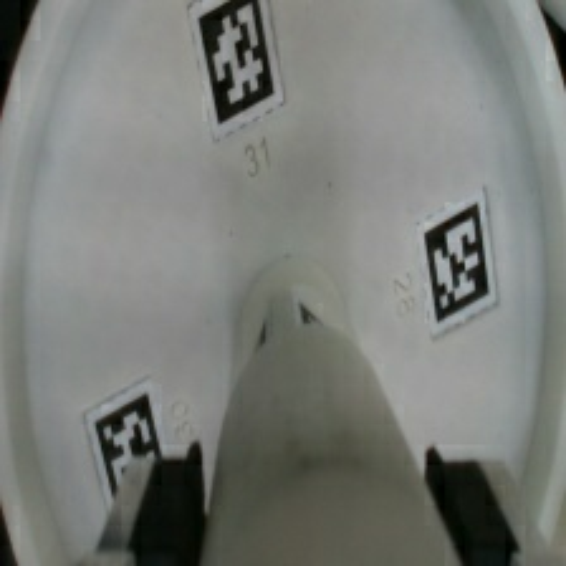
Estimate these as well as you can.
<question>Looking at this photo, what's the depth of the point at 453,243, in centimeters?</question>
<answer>Around 14.8 centimeters.</answer>
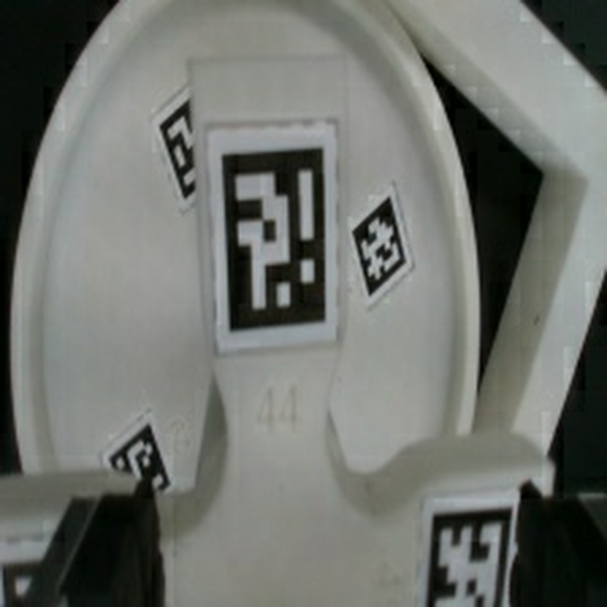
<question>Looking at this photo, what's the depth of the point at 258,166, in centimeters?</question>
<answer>Around 8.3 centimeters.</answer>
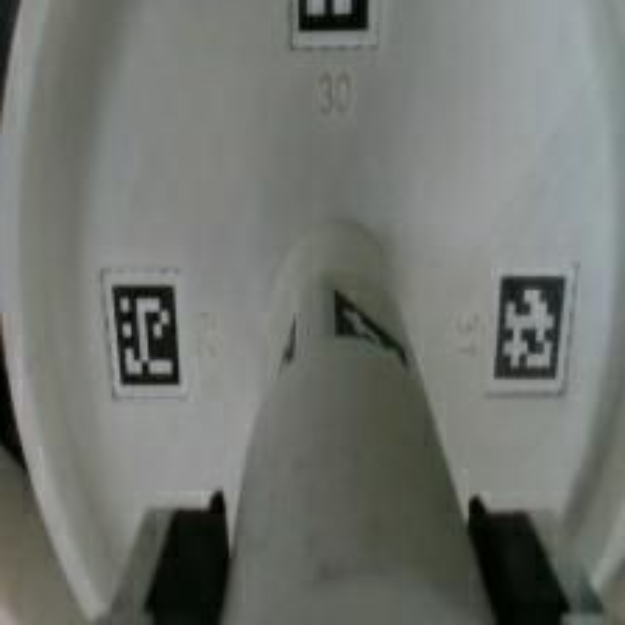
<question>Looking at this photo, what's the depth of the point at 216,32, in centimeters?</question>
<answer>Around 13.1 centimeters.</answer>
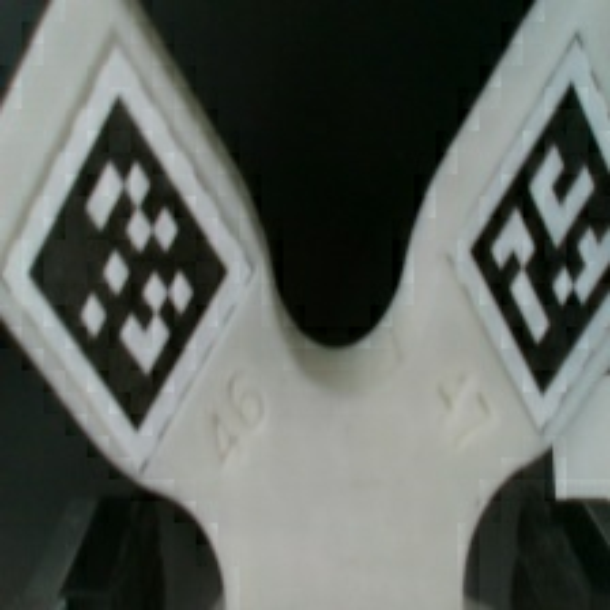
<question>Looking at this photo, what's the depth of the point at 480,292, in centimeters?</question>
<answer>Around 6.8 centimeters.</answer>
